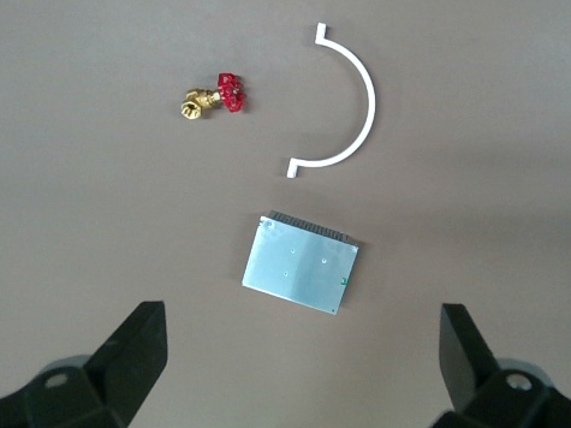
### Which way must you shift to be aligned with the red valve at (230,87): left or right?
left

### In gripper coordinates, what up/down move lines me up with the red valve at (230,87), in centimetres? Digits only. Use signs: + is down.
-10.7

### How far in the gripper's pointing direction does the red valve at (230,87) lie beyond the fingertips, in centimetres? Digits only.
41.7

